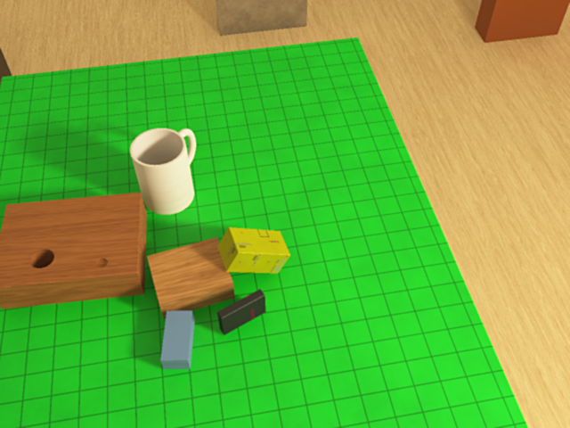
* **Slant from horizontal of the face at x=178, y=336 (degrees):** 0
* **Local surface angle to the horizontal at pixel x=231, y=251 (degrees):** 62
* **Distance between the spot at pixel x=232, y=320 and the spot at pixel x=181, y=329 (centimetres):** 6.1
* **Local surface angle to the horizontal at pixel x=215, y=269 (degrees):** 0
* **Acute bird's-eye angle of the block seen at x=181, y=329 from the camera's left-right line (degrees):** 89
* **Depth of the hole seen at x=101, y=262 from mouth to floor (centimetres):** 0.3
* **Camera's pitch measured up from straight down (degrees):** 40
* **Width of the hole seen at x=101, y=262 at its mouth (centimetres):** 1.4
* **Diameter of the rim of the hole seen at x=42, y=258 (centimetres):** 3.0
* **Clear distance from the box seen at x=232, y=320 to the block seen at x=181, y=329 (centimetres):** 3.2
